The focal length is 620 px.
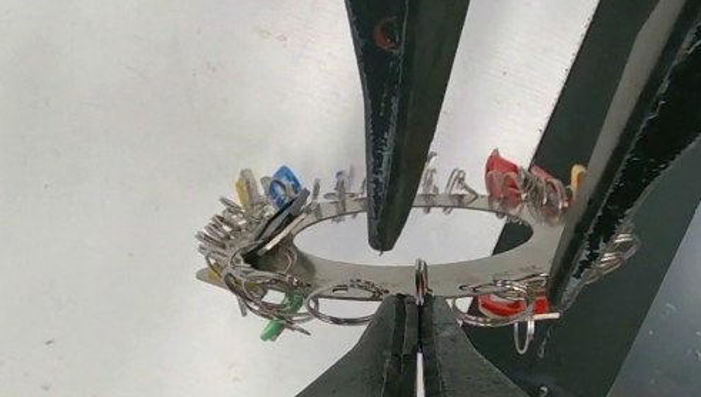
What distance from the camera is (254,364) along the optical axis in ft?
1.553

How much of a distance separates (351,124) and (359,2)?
0.334 metres

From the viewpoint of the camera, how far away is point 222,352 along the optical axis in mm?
474

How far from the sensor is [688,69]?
3.59 inches

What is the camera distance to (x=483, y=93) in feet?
1.419

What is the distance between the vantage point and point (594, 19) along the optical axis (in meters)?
0.419

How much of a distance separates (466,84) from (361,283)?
0.292m

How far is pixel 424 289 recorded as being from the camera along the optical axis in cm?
16.8

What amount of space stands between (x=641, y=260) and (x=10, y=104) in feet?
1.529

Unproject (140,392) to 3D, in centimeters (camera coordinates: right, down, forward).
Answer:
(-15.8, 14.7, 48.4)

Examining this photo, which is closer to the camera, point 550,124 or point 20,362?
point 550,124

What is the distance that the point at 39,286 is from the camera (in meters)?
0.481

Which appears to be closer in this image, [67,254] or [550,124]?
[550,124]

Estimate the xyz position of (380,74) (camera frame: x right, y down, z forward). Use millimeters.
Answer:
(6, -24, 124)

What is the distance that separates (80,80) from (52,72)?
0.066 feet

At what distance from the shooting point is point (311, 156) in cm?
45.0

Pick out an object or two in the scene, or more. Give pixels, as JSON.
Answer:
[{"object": "coloured tags", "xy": [281, 183]}, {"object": "keyring", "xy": [421, 282]}]

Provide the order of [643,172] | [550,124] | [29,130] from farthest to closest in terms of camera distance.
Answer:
[29,130]
[550,124]
[643,172]
